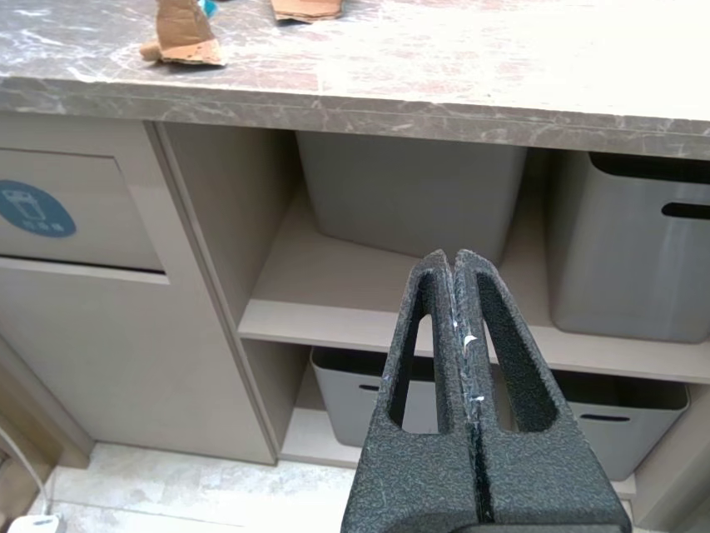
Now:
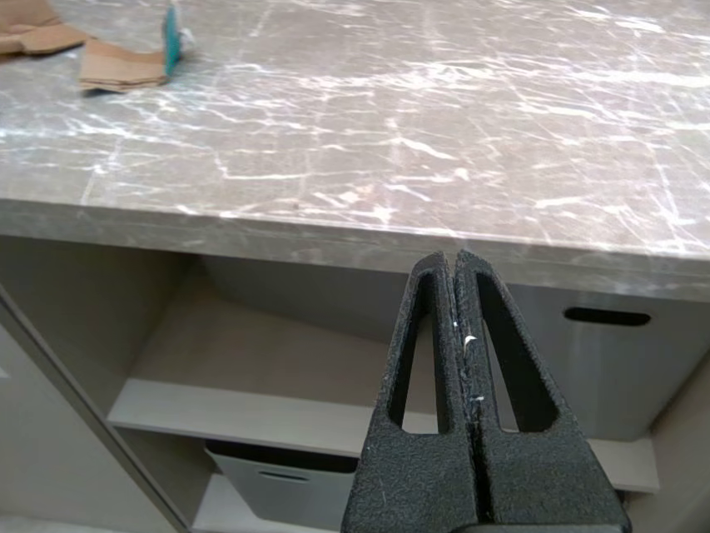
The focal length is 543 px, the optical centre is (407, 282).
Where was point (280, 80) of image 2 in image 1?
[432, 15]
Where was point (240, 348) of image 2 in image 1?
[345, 274]
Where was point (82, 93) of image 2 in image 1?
[277, 23]
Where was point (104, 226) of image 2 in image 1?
[331, 114]
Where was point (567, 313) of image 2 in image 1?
[663, 209]
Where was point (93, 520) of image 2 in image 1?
[192, 445]
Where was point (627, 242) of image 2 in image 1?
out of view
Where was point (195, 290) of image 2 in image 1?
[295, 228]
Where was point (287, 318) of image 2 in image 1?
[382, 250]
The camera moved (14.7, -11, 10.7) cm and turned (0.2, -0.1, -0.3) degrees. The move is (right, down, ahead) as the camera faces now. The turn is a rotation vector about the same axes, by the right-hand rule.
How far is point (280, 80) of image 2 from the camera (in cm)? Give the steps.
Match in image 1: (432, 15)
Lens distortion: small
Without the rotation = (432, 15) rotated by (-0.2, 0.1, 0.3) degrees = (434, 17)
Shift in x = 434 - 280 = 154 px
Pixels from centre = 434 - 407 = 27 px
Depth = (focal length * move right - pixels from centre * move ahead) / shift = (543 * 14.7 - 27 * 10.7) / 154 = (7982.1 - 288.9) / 154 = 7693.2 / 154 = 50.0 cm
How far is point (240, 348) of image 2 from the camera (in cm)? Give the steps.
Match in image 1: (345, 274)
Lens distortion: small
Without the rotation = (345, 274) rotated by (-0.2, 0.1, 0.3) degrees = (346, 276)
Shift in x = 346 - 240 = 106 px
Pixels from centre = 346 - 407 = -61 px
Depth = (focal length * move right - pixels from centre * move ahead) / shift = (543 * 14.7 - (-61) * 10.7) / 106 = (7982.1 - (-652.7)) / 106 = 8634.8 / 106 = 81.5 cm
